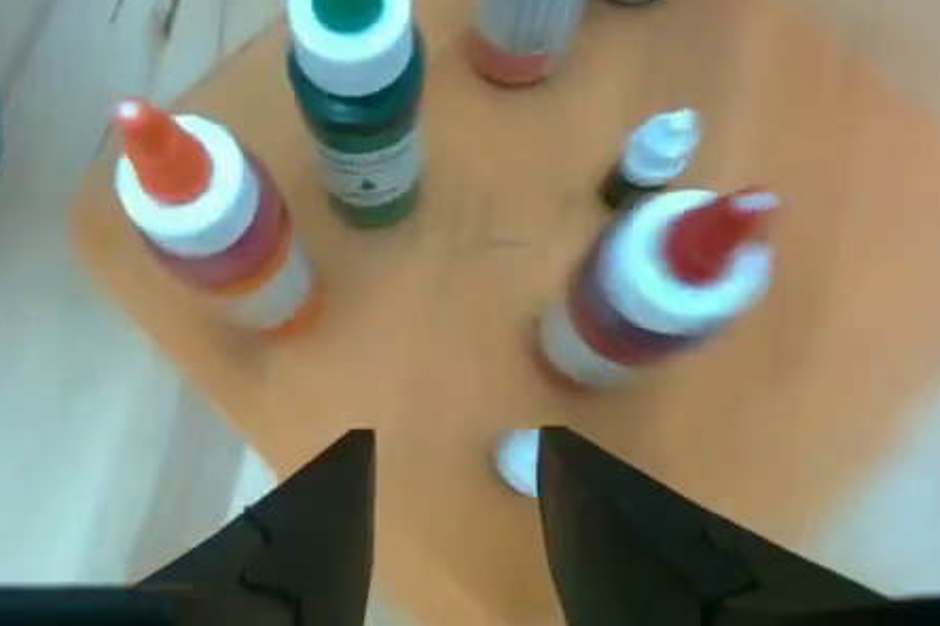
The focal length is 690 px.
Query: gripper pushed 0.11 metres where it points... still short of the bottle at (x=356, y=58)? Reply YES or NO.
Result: NO
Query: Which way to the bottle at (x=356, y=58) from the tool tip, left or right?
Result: Left, as far as I can tell.
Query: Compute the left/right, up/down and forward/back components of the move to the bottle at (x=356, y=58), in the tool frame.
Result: You'd move 0.020 metres left, 0.063 metres up and 0.062 metres forward.
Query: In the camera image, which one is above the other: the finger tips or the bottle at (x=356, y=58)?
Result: The bottle at (x=356, y=58) appears above the finger tips in the camera image.
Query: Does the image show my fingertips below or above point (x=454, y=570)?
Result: The fingertips appear above point (x=454, y=570) in the image.
